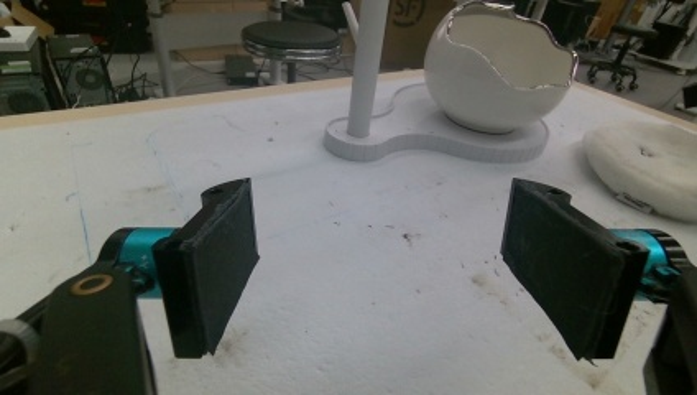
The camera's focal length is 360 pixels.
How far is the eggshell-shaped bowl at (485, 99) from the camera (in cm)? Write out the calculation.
Real size ≈ 12.5 cm
Edges: (433, 37), (555, 105)
Size in pixels = √((555 - 433)² + (105 - 37)²) = 140 px
Depth = focal length × real size / size in pixels = 360 × 12.5 / 140 = 32.1 cm
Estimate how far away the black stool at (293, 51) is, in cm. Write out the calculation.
Real size ≈ 27.9 cm
Edges: (249, 51), (339, 51)
Size in pixels = 339 - 249 = 90 px
Depth = focal length × real size / size in pixels = 360 × 27.9 / 90 = 111.6 cm
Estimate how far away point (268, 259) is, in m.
0.208
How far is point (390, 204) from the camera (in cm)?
26.4
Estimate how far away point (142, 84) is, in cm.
185.0
